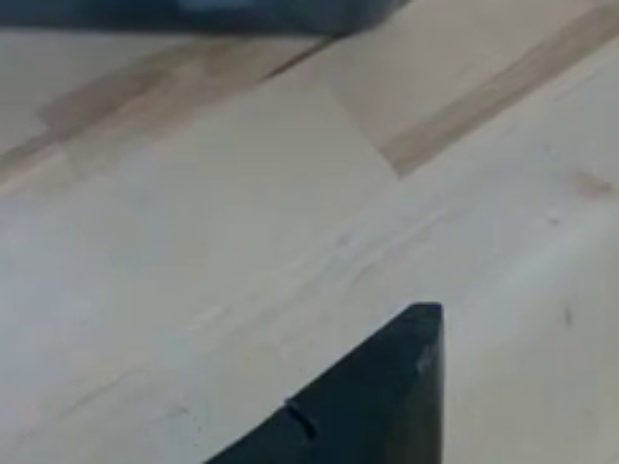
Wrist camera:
How far off is the point at [607, 330] from whoever took this picture in cm? Digits only.
20.5
Does the point at [181, 36] sit beyond the 10 cm mark from the camera? Yes or no?
yes
distance camera the point at [52, 432]
[cm] Digits only.
19.3
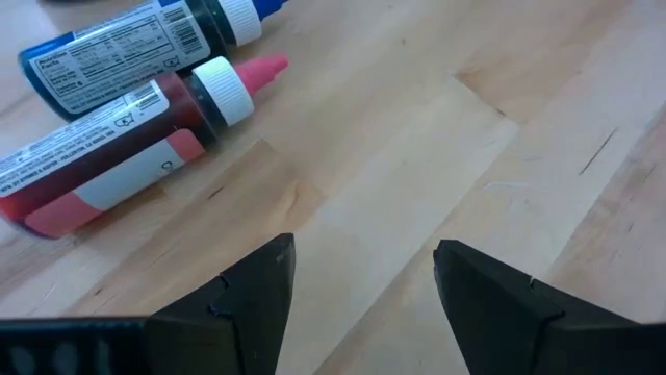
How far off is the point at [224, 300] from whoever took this picture in cm? Digits only.
6.4
Does the point at [98, 238] sit beyond the 6 cm mark from the camera? Yes or no?
yes
distance camera the point at [139, 139]
[cm] Digits only.
12.4
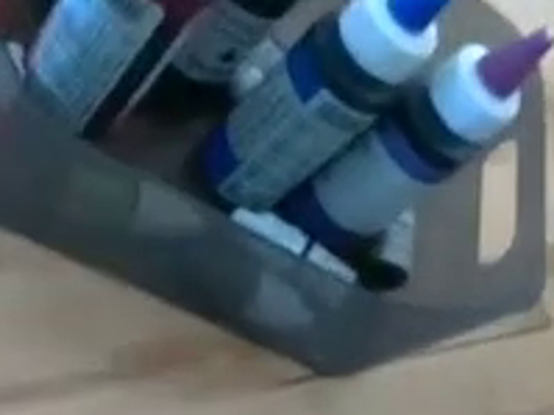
How far off is the point at [285, 84] from whoever took this picture in cm? Digits only.
29.4
Does the point at [165, 382] sit beyond the 20 cm mark from the camera? Yes or no?
yes
distance camera the point at [140, 199]
[cm] Digits only.
26.0
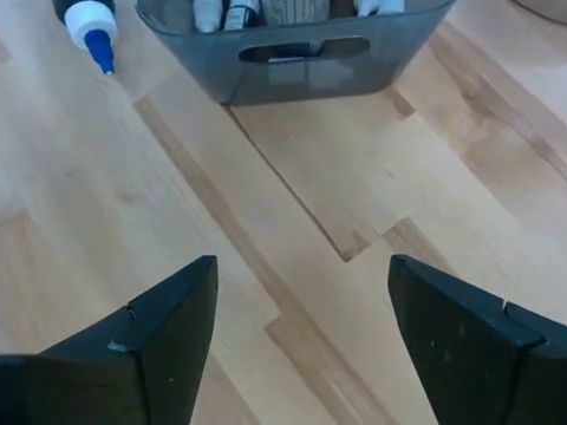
How far off is the point at [556, 295] from whoever took this picture in cm? Digits only.
20.4
Does the point at [188, 158] sit beyond the 46 cm mark from the camera? Yes or no?
no
distance camera the point at [18, 244]
[cm] Digits only.
22.5
